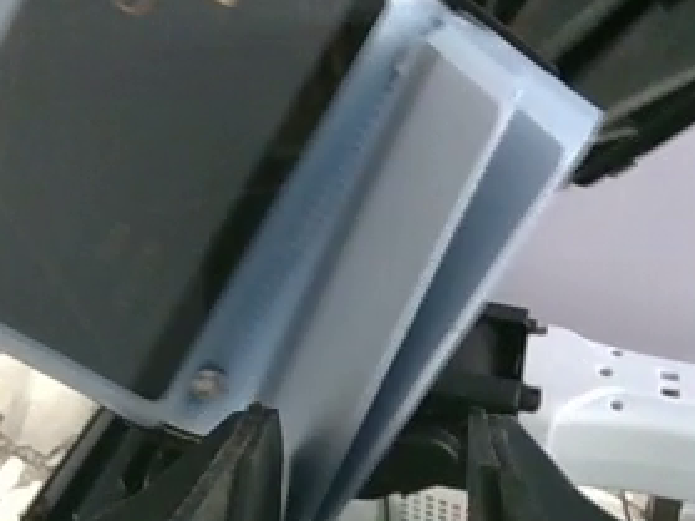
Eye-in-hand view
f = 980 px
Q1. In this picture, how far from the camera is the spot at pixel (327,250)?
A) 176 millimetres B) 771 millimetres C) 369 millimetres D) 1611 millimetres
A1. A)

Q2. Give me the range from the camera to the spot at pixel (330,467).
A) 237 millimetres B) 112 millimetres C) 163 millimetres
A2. C)

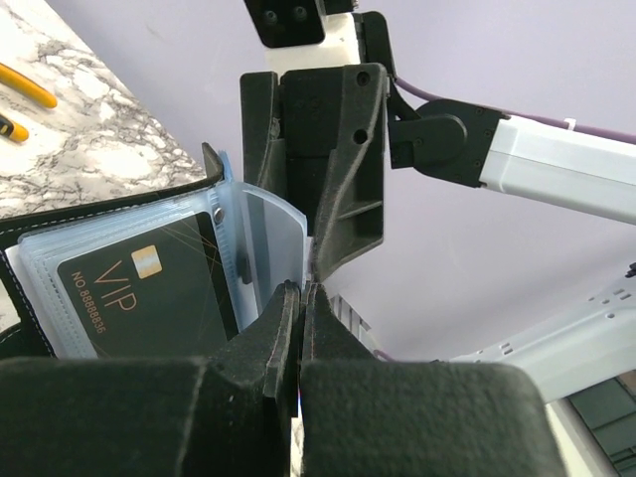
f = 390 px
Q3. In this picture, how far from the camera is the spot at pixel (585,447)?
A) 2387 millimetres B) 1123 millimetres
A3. A)

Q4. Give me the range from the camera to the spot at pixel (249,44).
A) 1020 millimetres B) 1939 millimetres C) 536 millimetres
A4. C)

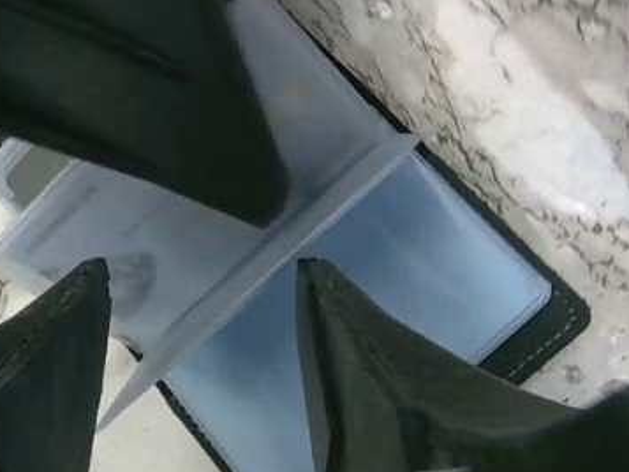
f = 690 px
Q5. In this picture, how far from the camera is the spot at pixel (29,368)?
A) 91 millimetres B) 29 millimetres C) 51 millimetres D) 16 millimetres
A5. A)

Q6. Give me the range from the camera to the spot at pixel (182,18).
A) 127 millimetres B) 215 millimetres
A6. A)

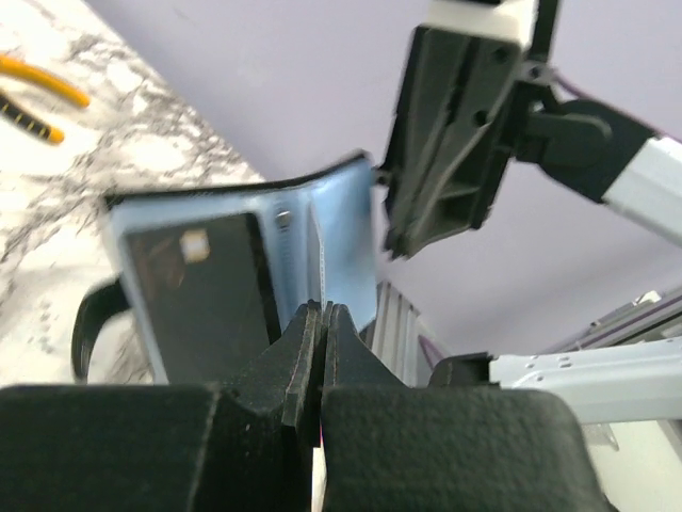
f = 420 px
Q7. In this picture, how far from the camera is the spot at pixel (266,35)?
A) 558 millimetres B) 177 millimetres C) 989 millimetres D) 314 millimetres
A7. A)

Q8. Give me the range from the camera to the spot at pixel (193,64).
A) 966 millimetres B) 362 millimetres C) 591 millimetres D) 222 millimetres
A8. C)

